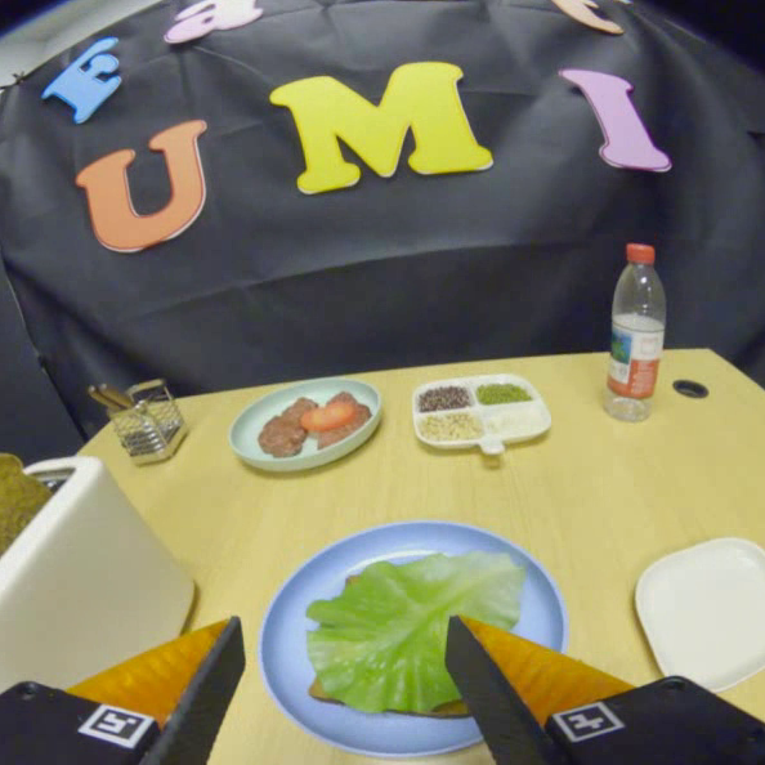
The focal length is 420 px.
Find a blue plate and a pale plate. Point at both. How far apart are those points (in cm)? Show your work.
Blue plate: at (381, 736), depth ≈ 18.1 cm
Pale plate: at (320, 388), depth ≈ 59.9 cm
Gap across the image ≈ 29.5 cm
Depth gap = 59.9 - 18.1 = 41.8 cm
Straight-line distance = √(gap across the image² + depth gap²) = √(29.5² + 41.8²) = 51.2 cm
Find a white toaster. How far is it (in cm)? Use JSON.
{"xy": [79, 600], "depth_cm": 18.8}
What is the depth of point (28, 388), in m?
0.732
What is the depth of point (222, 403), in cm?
69.9
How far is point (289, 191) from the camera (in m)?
0.603
